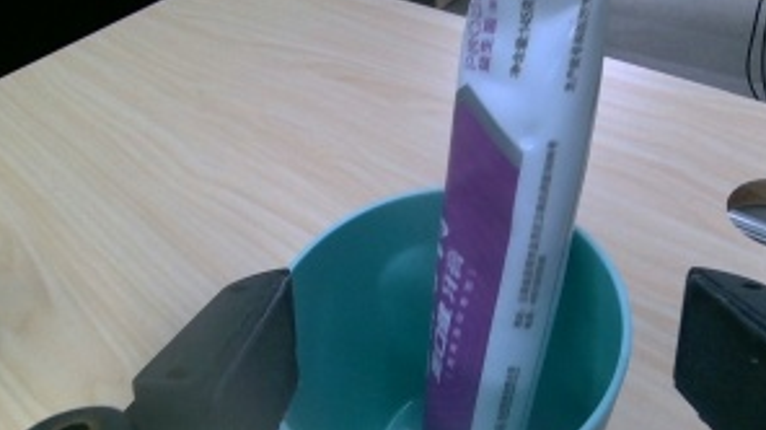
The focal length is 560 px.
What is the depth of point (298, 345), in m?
0.153
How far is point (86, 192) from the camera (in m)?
0.351
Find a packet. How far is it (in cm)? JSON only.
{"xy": [539, 11], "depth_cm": 10.8}
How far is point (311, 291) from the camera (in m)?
0.155
